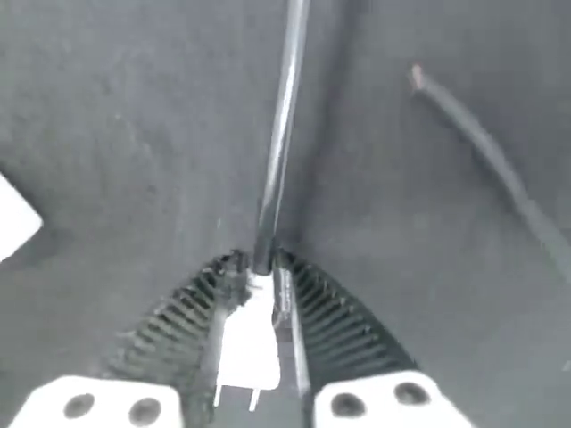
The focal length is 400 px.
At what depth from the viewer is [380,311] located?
0.537 feet

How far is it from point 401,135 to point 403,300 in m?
0.068

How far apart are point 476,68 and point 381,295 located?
0.088 metres

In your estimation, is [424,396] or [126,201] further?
[126,201]

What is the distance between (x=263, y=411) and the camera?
197mm

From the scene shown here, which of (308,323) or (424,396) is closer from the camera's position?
(424,396)

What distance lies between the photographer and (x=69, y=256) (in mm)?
157

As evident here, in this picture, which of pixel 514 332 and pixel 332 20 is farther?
pixel 514 332

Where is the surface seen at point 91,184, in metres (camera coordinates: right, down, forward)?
(-0.071, -0.011, 0.141)

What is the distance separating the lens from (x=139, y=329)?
3.65 inches

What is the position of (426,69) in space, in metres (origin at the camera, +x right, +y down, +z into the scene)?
(0.038, -0.042, 0.117)

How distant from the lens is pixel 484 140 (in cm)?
12.7

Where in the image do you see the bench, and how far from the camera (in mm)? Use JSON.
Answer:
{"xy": [107, 135], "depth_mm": 132}

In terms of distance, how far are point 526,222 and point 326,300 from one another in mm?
82

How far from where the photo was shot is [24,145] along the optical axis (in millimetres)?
135

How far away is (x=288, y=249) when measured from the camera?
15.1cm

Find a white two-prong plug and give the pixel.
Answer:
[251,343]

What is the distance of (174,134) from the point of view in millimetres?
131
